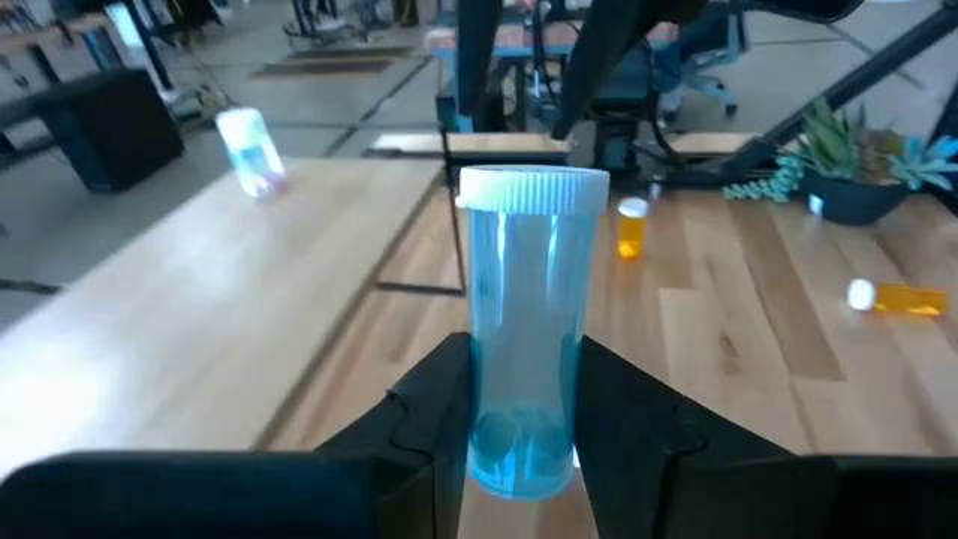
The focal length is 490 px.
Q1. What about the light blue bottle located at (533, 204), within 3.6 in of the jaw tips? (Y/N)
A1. Y

